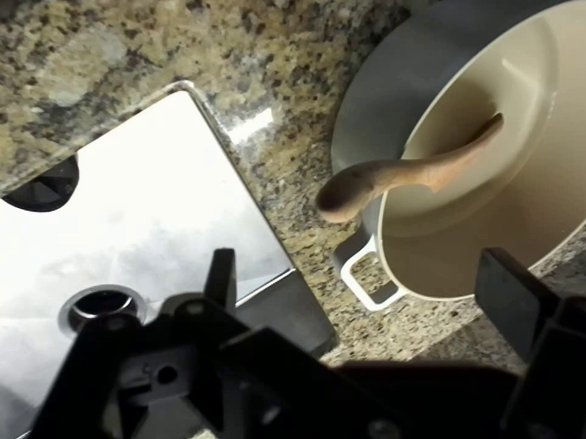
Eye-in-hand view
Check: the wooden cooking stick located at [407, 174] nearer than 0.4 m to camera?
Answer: yep
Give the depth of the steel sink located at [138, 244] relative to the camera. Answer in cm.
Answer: ~55.6 cm
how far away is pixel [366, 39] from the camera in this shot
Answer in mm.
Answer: ~349 mm
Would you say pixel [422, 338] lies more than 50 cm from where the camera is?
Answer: yep
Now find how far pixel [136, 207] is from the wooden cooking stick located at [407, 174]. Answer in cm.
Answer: ~37.0 cm
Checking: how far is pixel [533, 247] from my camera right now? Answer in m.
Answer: ~0.427 m
